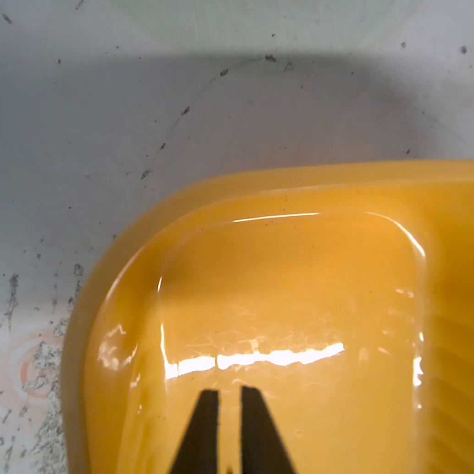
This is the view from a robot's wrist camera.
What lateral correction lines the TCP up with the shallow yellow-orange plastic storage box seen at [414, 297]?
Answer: The TCP must translate sideways to align with the shallow yellow-orange plastic storage box, by 0.093 m to the right.
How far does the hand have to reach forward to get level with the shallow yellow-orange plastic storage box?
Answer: The shallow yellow-orange plastic storage box lies ahead of the gripper tips, along the gripper axis, by 0.059 m.
